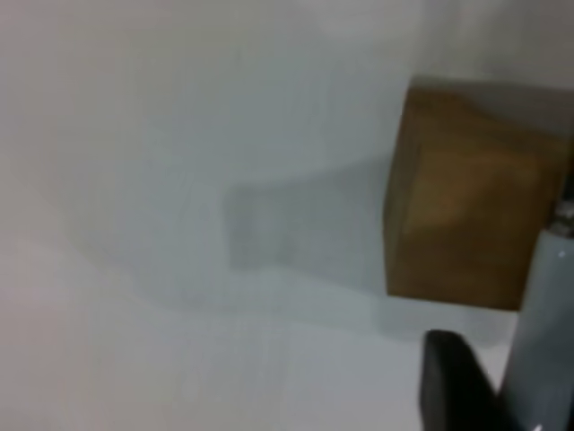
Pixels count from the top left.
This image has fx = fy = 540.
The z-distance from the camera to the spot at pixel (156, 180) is 0.15 m.
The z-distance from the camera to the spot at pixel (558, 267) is 0.10 m.
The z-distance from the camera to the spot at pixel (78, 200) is 0.15 m.
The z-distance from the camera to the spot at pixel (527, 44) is 0.11 m.
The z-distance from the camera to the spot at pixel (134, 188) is 0.15 m.
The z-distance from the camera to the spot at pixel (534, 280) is 0.10 m.
